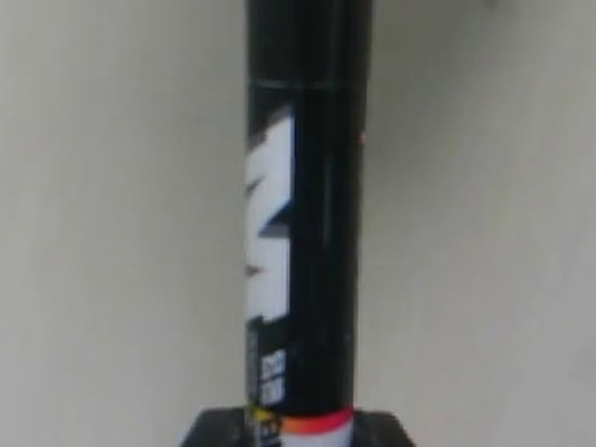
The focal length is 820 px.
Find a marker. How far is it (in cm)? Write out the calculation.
Pixel: (303, 225)
Edges: (245, 291), (357, 291)
Size in the image = 357 - 245 = 112 px
Actual size ~ 1.3 cm
Depth = focal length * actual size / size in the image = 820 * 1.3 / 112 = 9.5 cm
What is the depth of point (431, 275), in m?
0.146
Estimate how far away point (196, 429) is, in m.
0.108
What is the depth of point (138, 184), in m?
0.150
